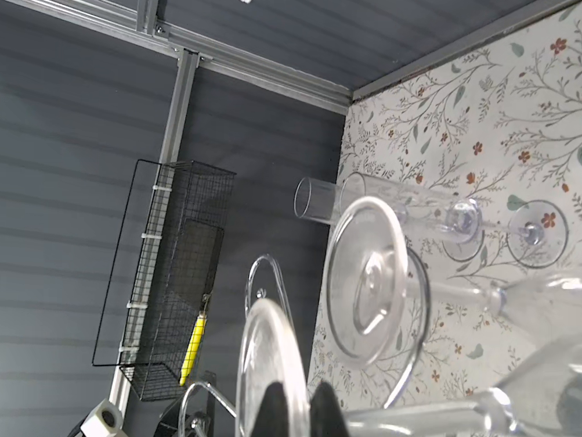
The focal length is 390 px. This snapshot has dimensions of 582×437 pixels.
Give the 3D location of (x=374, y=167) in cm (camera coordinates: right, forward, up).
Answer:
(16.5, 76.1, 9.6)

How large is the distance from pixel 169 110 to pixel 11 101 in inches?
10.55

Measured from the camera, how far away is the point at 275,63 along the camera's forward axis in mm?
847

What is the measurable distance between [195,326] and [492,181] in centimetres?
51.3

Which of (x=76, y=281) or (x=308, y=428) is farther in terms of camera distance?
(x=76, y=281)

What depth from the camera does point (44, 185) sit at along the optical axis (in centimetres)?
72.1

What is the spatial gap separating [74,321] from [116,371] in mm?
118

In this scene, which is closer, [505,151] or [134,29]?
[505,151]

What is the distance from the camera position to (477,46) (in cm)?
56.4

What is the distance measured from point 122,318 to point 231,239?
251mm

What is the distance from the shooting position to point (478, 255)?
0.507m

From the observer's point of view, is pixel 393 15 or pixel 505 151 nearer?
pixel 505 151

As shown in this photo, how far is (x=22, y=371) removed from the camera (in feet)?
2.372

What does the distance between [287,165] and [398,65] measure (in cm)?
31.7

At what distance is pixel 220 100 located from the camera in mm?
836

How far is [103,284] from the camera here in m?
0.764

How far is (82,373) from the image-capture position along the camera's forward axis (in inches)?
29.87

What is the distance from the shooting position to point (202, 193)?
0.814 m

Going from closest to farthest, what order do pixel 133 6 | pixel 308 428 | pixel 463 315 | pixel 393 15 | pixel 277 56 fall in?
pixel 308 428, pixel 463 315, pixel 393 15, pixel 133 6, pixel 277 56

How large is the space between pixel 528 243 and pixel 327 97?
0.585m

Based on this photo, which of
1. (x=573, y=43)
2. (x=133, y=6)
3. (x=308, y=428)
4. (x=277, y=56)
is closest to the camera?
(x=308, y=428)

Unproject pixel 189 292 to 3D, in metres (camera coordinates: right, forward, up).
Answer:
(-0.182, 0.723, -0.122)

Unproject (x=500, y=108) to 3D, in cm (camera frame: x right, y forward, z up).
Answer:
(28.0, 50.2, 13.8)
